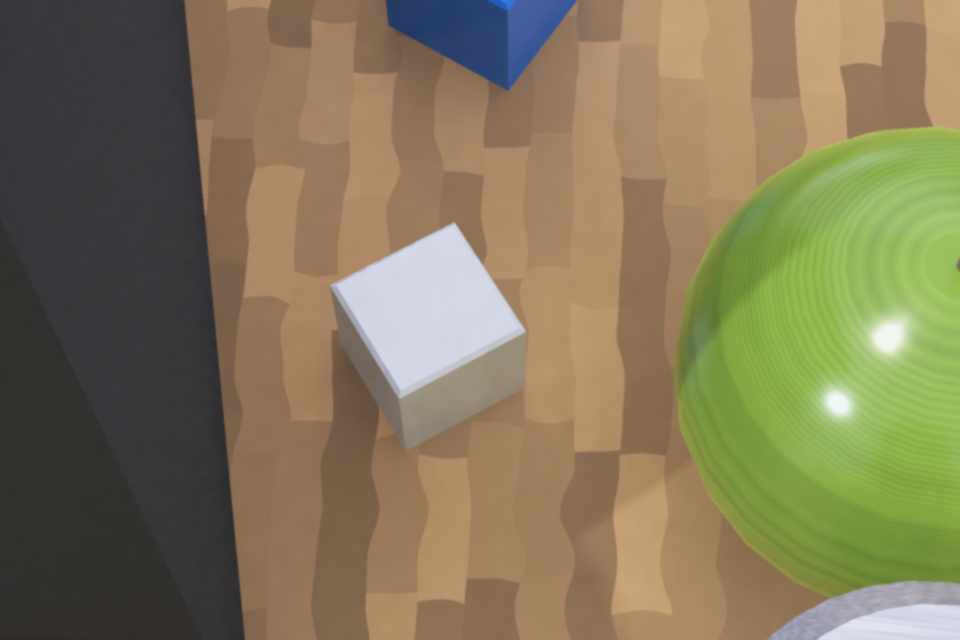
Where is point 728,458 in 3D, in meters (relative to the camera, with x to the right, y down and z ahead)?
(0.040, 0.022, 0.315)

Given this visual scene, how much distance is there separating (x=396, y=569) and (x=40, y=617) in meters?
0.100

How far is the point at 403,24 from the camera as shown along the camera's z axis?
1.329 feet

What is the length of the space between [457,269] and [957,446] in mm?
102

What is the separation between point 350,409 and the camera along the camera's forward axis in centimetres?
37.2

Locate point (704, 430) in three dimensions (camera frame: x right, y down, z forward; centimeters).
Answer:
(3.6, 1.8, 31.9)

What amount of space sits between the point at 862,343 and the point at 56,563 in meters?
0.124

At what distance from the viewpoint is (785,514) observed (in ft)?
1.016

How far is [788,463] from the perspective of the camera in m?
0.304

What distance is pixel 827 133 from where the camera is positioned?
0.397m

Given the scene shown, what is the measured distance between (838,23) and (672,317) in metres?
0.077

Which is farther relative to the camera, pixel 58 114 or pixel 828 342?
pixel 828 342

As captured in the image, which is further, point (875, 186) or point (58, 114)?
point (875, 186)

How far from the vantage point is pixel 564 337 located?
0.378m

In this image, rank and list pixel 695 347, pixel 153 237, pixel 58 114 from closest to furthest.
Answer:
pixel 58 114
pixel 153 237
pixel 695 347

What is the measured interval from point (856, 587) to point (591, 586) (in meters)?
0.058

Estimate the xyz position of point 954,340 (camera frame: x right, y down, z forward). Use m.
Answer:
(0.071, 0.003, 0.294)

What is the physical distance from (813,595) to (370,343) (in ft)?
0.301

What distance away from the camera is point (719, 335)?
314 mm

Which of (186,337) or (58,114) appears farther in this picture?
(186,337)

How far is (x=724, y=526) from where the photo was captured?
0.360m

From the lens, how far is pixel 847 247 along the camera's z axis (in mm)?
303

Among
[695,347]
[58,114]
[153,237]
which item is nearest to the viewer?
[58,114]
